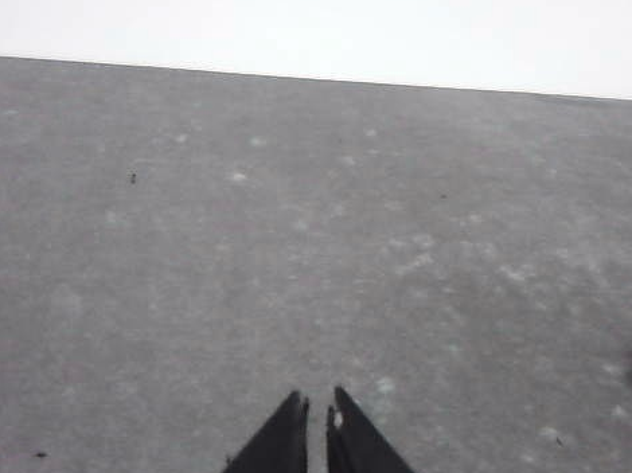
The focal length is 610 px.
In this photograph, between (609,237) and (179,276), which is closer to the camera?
(179,276)

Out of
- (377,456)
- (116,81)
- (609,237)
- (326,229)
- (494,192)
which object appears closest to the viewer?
(377,456)

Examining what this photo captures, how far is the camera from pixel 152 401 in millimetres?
271

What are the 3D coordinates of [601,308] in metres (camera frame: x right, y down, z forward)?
(0.175, 0.044, 0.375)

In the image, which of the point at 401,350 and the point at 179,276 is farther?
the point at 179,276

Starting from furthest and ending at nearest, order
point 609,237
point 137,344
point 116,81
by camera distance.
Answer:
point 116,81, point 609,237, point 137,344

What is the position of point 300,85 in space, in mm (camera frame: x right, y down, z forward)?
(-18, -171, 701)

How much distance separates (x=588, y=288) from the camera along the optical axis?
392 millimetres

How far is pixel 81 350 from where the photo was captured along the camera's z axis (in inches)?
11.56

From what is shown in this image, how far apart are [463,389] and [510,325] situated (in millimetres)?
67

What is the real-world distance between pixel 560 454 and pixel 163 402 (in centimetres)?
17.9

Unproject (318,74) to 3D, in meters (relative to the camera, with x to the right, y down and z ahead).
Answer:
(0.002, -0.189, 0.723)

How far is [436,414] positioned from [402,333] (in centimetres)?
5.8

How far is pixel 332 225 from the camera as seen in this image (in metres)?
0.429

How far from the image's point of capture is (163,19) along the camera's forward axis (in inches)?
26.44

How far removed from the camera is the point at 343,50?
71.2 cm

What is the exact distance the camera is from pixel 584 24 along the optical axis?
28.78 inches

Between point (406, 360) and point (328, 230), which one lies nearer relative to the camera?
point (406, 360)

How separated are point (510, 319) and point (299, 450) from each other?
0.281 meters

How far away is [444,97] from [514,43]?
0.353ft

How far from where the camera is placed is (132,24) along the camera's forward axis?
671mm

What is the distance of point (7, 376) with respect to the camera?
274 millimetres

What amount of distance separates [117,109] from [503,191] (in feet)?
1.157
